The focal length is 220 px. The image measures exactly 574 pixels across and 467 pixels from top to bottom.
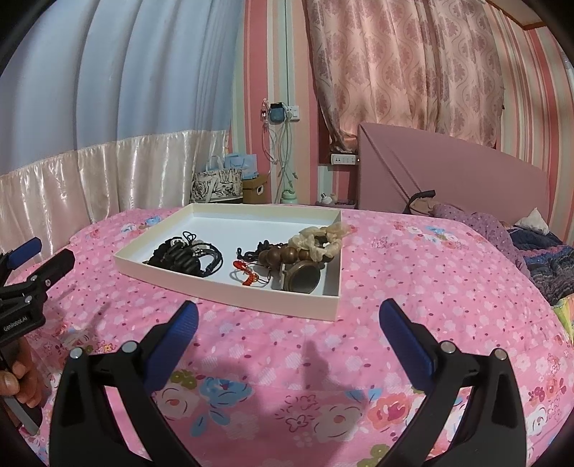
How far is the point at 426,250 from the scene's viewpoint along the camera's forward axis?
0.989 ft

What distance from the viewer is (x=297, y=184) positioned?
51.72 inches

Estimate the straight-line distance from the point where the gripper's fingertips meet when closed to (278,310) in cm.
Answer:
9.6

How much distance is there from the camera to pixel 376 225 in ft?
1.31

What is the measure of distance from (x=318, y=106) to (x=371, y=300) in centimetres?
119.8

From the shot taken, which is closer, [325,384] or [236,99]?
[325,384]

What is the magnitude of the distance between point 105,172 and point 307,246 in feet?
2.11

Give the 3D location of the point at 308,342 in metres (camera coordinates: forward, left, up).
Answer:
(0.184, -0.020, -0.097)

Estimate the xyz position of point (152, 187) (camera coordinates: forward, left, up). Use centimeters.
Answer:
(70.8, 50.6, 18.1)

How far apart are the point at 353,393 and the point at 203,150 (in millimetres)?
1110

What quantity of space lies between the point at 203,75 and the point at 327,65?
652 millimetres

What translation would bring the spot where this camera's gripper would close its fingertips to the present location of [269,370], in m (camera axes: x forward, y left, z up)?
(0.028, 0.015, -0.074)

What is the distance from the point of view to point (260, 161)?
1297 millimetres

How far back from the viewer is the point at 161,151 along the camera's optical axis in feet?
2.29

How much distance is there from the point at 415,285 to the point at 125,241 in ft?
1.66

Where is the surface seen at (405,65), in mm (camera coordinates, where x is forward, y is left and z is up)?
(863, -690, 995)

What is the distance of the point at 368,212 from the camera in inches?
18.39

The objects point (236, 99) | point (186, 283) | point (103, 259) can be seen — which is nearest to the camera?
point (186, 283)

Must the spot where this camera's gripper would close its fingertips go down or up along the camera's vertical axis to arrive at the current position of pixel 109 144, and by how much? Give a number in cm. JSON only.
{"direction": "up", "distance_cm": 30.6}

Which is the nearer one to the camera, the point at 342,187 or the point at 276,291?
the point at 276,291

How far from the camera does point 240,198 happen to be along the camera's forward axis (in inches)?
40.48

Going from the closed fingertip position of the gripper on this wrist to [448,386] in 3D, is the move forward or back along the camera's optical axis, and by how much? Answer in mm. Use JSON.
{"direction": "back", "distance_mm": 87}

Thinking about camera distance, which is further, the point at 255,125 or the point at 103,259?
the point at 255,125

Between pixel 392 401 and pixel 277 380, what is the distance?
0.09 m

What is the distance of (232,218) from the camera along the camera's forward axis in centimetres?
45.2

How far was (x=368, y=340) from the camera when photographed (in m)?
0.18

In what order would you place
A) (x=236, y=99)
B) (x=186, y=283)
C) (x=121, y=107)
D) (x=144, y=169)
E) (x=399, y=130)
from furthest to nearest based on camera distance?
(x=236, y=99)
(x=399, y=130)
(x=144, y=169)
(x=121, y=107)
(x=186, y=283)
